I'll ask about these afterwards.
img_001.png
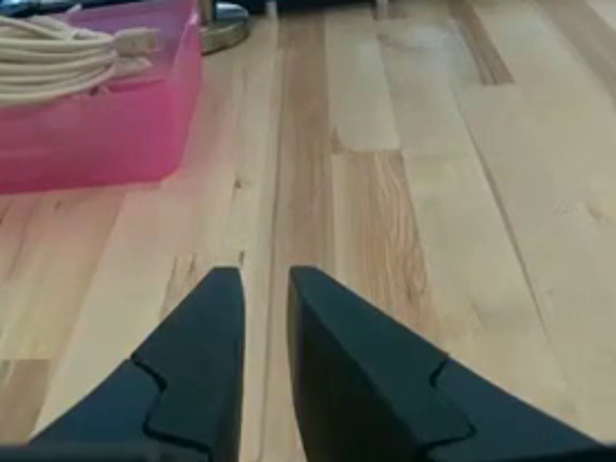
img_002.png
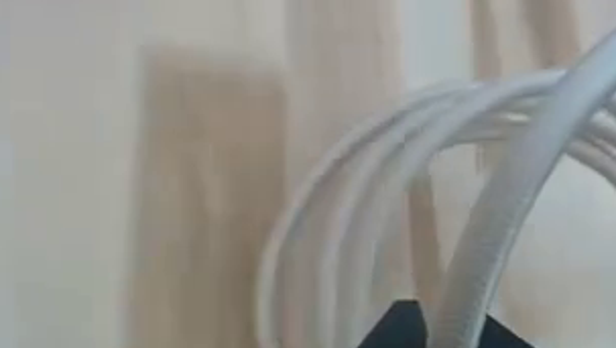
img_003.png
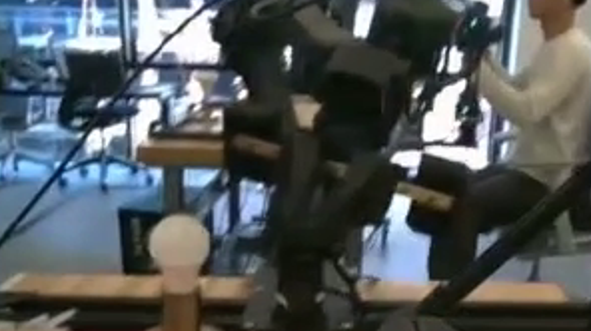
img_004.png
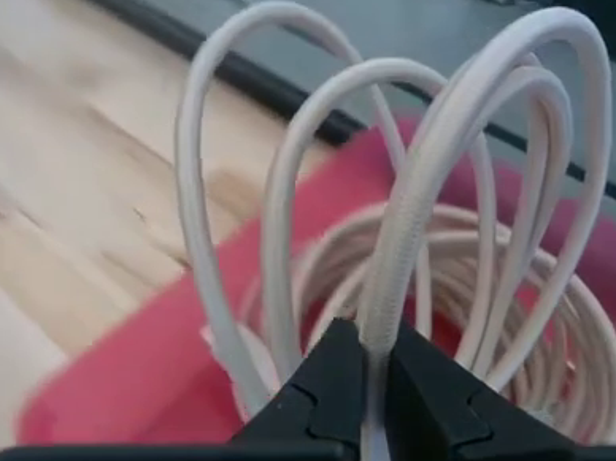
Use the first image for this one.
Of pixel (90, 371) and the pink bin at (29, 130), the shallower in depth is pixel (90, 371).
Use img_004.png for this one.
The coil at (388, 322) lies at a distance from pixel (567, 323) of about 16 centimetres.
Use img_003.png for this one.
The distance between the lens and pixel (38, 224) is 390 centimetres.
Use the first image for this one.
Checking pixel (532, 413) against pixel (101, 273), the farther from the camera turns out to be pixel (101, 273).
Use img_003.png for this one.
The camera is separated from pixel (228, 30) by 75 centimetres.
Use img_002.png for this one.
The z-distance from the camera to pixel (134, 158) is 20 centimetres.
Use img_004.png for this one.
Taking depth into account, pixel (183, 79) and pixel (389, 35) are 212 centimetres apart.
